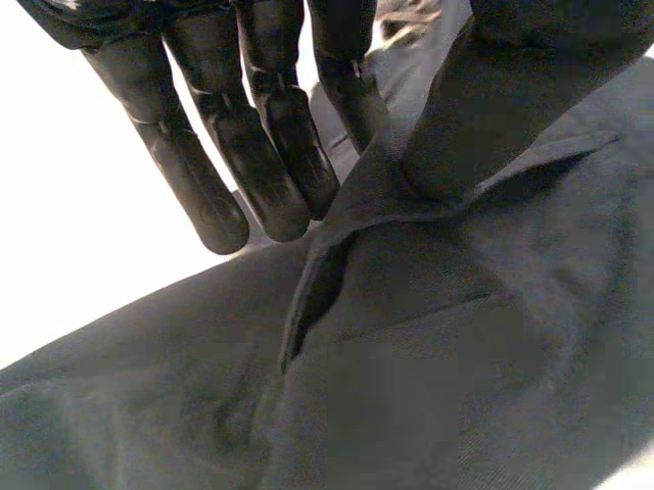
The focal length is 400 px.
pixel (121,133) z-depth (millimeters):
646
depth to pixel (52,248) (millimeters):
540
farther from camera (pixel (87,148) vs pixel (24,292)):
pixel (87,148)
distance camera to pixel (65,177) (millimeters):
606
